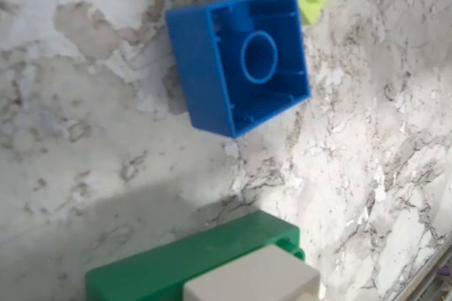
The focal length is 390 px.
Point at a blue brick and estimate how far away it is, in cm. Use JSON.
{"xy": [237, 44], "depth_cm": 10.0}
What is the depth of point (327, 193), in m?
0.177
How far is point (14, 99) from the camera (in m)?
0.086
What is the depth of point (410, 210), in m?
0.243
